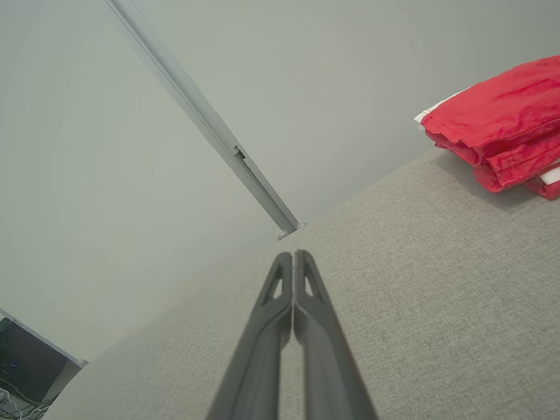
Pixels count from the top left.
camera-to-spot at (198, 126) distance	28.4 inches
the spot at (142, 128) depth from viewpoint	28.6 inches
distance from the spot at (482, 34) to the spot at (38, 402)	115.8 inches
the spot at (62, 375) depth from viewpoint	78.5 inches
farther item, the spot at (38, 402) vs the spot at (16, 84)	the spot at (38, 402)
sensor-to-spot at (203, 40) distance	25.1 inches
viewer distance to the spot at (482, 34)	24.0 inches
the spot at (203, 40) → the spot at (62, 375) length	98.9 inches
